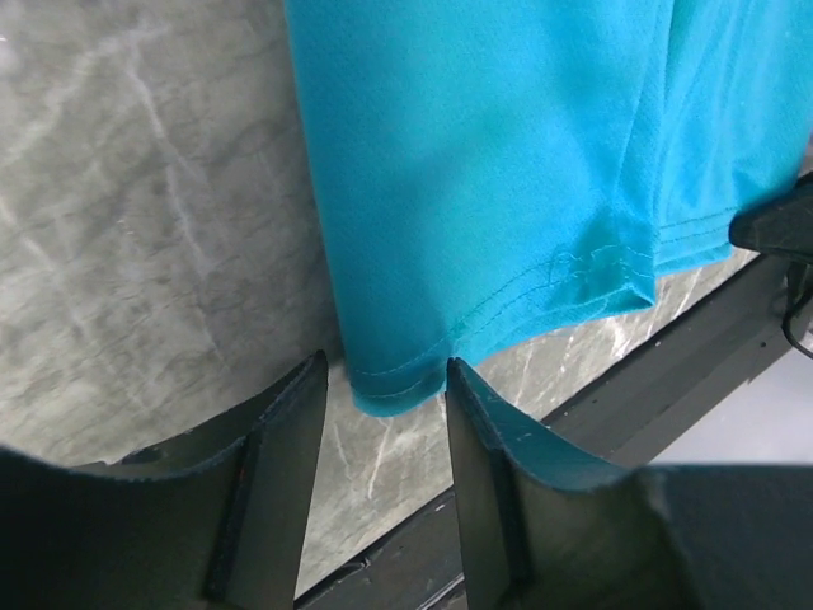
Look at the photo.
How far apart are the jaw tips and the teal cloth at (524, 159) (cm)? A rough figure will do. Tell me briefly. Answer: Right now, the teal cloth at (524, 159) is 7 centimetres from the gripper tips.
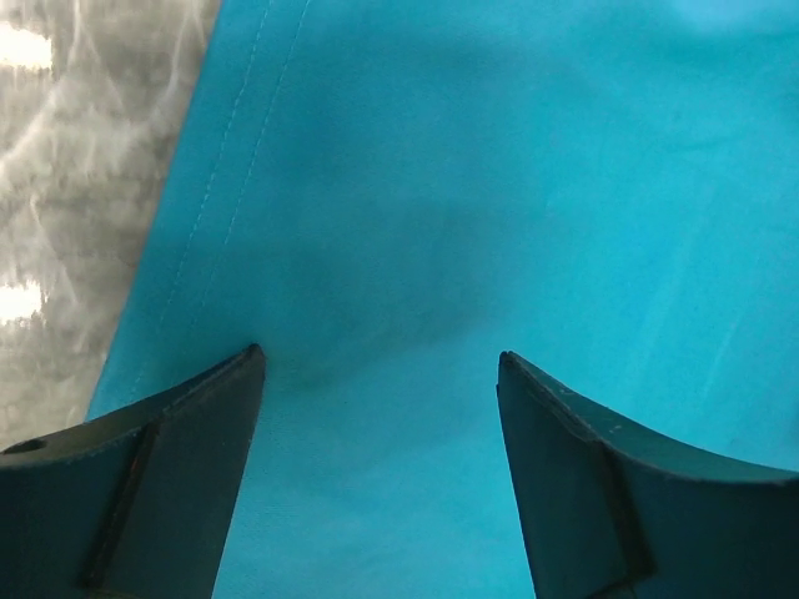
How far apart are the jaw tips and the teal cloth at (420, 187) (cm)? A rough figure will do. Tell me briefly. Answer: Right now, the teal cloth at (420, 187) is 6 centimetres from the gripper tips.
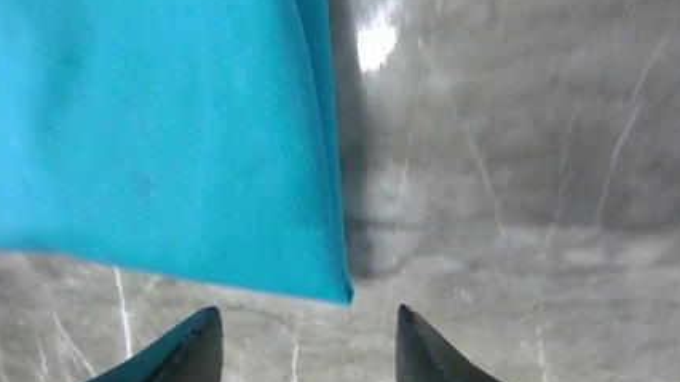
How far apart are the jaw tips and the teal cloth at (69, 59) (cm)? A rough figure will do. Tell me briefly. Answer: Right now, the teal cloth at (69, 59) is 9 centimetres from the gripper tips.
